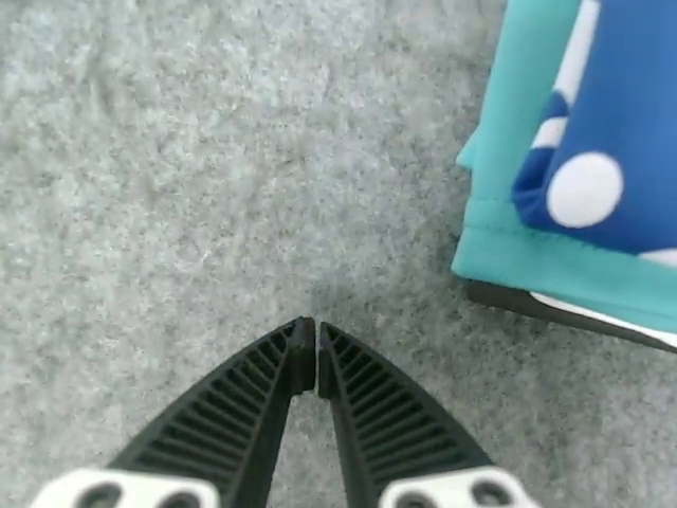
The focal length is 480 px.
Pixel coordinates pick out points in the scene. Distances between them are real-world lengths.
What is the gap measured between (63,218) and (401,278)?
99 millimetres

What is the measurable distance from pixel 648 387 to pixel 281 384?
10.8cm

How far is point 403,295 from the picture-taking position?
0.139 meters

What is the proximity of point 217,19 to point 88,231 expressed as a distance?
0.074 meters

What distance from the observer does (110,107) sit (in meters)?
0.141

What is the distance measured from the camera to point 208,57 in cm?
14.4

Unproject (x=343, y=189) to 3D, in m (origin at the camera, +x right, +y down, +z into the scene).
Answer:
(-0.002, -0.019, 0.142)

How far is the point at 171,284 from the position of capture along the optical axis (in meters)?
0.137

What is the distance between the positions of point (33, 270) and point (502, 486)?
13.3 centimetres

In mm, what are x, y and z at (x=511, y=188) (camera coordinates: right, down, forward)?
(31, -12, 91)

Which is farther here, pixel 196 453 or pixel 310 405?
pixel 310 405

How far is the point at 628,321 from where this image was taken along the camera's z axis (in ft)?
0.305

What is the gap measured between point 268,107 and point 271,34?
0.075 feet

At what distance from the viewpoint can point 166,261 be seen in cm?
13.8

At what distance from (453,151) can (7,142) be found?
0.131 metres

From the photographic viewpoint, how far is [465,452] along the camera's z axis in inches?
3.36

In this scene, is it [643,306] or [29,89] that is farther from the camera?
[29,89]

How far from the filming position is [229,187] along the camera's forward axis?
0.140m

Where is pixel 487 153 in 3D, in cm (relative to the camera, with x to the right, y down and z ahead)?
(2.8, -2.0, 9.7)

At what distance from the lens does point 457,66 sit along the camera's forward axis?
5.75 inches
